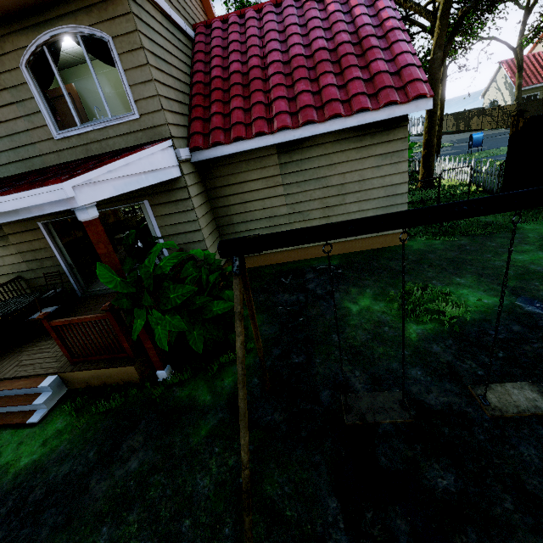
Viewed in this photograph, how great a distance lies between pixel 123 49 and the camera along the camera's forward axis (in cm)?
500

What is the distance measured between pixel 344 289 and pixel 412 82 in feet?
14.5

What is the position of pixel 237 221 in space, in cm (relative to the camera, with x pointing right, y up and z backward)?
(-93, 135, -738)

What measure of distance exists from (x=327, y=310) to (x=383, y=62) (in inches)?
216

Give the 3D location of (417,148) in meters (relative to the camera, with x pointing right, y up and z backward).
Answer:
(14.75, 12.43, -27.52)

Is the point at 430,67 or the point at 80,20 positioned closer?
the point at 80,20

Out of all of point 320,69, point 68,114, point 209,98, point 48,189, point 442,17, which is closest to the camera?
point 48,189

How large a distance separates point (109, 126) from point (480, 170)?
11799mm

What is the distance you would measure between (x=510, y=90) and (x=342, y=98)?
4130 centimetres

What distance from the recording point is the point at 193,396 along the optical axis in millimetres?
3986

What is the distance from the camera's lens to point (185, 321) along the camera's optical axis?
370 centimetres

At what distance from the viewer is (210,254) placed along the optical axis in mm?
4449

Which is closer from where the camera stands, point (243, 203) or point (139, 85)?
point (139, 85)

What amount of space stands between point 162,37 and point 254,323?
6.77 meters

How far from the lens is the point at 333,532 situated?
7.62ft

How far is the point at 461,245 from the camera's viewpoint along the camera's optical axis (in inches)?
256

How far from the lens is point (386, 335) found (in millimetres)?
4320

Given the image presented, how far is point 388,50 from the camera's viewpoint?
6.08m

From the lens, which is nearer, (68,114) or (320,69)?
(320,69)

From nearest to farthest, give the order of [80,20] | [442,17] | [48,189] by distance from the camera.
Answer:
[48,189], [80,20], [442,17]

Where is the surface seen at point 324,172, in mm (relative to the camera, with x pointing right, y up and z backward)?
(1300, 2423, -6656)

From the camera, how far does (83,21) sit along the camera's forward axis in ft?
16.0

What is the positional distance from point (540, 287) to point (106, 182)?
272 inches
